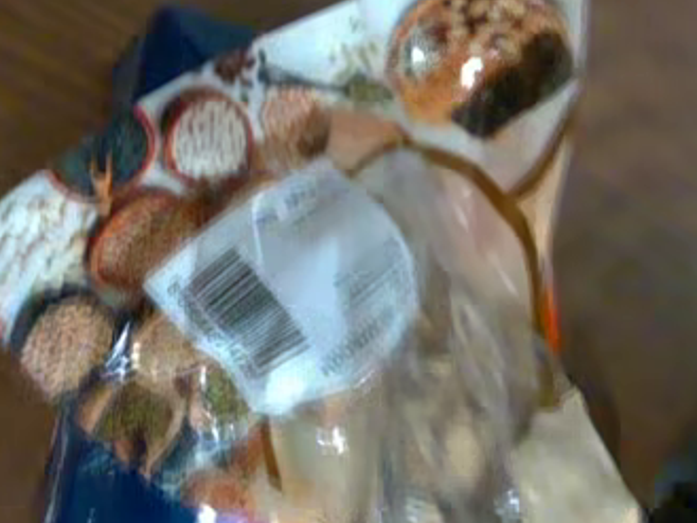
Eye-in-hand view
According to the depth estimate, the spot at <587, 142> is 29.8 centimeters from the camera.
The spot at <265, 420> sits 14.1 centimeters from the camera.
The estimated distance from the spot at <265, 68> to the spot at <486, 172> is 6.7 centimeters.
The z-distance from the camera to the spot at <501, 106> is 17.5 centimeters.
